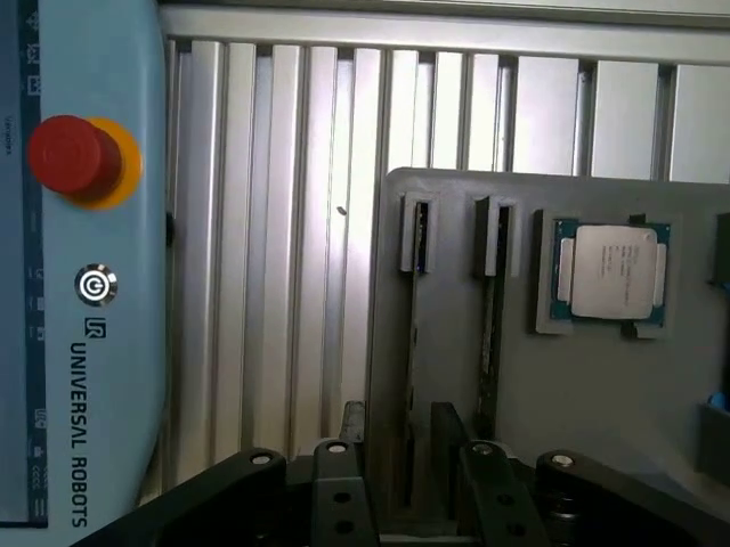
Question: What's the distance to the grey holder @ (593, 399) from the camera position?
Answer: about 21.6 centimeters

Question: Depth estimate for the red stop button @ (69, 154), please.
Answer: about 15.9 centimeters

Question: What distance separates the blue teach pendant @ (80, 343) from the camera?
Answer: about 18.3 centimeters

